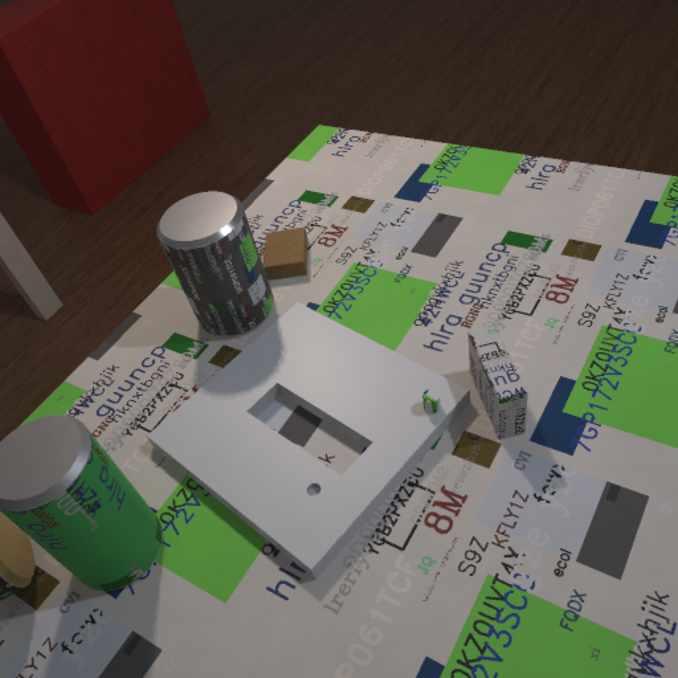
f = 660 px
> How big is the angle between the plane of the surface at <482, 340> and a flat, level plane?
Around 1°
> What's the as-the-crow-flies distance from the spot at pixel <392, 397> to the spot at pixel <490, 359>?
Around 3.2 in
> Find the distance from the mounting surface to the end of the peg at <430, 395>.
Around 0.5 in
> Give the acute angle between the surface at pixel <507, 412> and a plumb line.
Around 0°
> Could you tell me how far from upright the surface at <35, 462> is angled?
Around 90°
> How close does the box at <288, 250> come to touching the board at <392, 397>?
Around 2.0 in
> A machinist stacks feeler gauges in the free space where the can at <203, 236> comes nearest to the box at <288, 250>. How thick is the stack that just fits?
Around 0.3 in
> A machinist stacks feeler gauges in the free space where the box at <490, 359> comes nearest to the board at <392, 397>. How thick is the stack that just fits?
Around 0.3 in
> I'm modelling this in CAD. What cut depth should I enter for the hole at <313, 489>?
Around 0.2 in
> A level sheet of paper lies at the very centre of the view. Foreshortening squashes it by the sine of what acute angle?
Around 45°
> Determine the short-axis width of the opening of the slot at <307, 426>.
Around 1.4 in
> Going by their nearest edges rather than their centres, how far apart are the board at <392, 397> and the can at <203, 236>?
Around 0.8 in
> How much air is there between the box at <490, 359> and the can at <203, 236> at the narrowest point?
Around 7.6 in
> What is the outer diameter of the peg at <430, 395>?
Around 0.5 in
